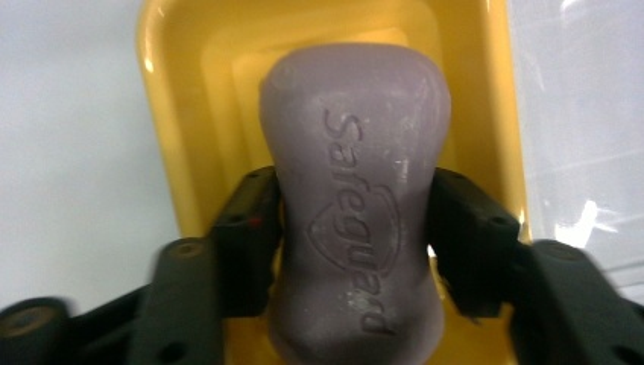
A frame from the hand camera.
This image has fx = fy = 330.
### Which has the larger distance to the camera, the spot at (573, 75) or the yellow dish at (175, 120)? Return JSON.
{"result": "spot at (573, 75)"}

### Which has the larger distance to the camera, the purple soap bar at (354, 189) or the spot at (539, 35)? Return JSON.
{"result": "spot at (539, 35)"}

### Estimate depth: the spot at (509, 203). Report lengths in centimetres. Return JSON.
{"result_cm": 7.8}

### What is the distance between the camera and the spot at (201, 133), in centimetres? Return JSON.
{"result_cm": 9.1}

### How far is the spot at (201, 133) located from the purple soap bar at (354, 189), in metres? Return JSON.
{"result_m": 0.047}

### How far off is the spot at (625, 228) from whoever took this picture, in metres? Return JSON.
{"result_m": 0.125}

